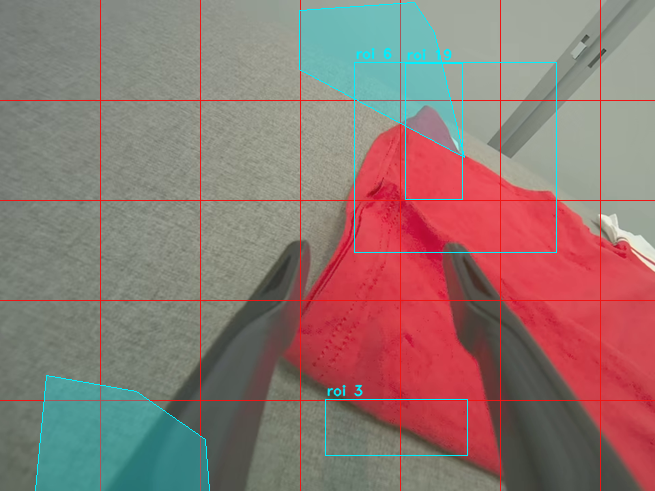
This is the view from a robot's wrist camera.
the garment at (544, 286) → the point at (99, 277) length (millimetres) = 234
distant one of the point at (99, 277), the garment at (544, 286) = garment at (544, 286)
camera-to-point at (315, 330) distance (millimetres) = 134
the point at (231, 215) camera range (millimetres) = 152
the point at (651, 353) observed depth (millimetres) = 200
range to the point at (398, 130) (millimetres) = 239
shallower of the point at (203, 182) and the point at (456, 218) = point at (203, 182)
